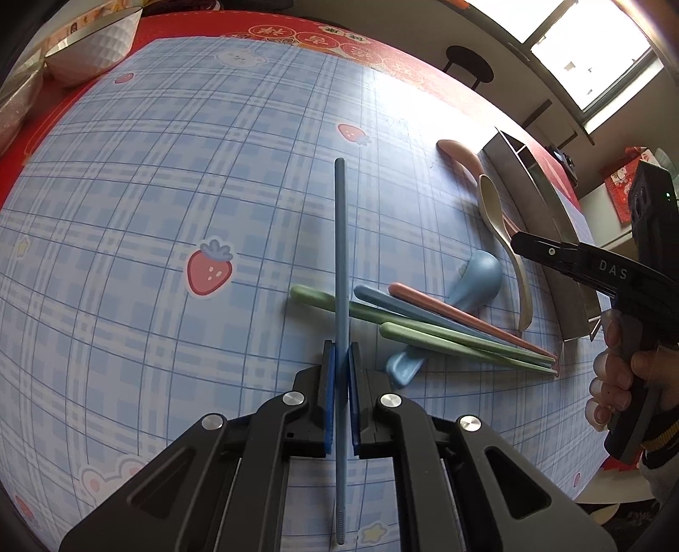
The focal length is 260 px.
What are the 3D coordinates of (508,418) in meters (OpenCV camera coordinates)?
(0.134, 0.107, 0.152)

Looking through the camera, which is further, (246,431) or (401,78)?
(401,78)

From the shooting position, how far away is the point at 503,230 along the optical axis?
0.204 metres

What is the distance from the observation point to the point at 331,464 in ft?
0.356

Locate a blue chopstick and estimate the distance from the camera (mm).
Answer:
(340, 255), 126 mm

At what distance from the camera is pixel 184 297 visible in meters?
0.113

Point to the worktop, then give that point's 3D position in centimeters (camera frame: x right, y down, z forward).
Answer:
(170, 178), at (-10.4, -6.4, 12.9)

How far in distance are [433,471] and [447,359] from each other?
11.4cm

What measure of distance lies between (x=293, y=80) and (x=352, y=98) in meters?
0.062

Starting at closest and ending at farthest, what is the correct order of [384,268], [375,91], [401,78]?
[384,268]
[375,91]
[401,78]

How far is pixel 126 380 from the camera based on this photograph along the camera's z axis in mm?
89

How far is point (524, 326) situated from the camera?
0.178 metres

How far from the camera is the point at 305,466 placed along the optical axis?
0.104 meters

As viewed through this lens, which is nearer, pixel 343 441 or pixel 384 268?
pixel 343 441

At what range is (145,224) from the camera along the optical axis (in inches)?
4.55

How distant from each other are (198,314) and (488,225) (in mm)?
234

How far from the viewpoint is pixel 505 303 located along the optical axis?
18.9cm

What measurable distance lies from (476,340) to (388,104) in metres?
0.251

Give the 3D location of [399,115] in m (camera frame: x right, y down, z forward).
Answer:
(0.066, -0.179, 0.233)
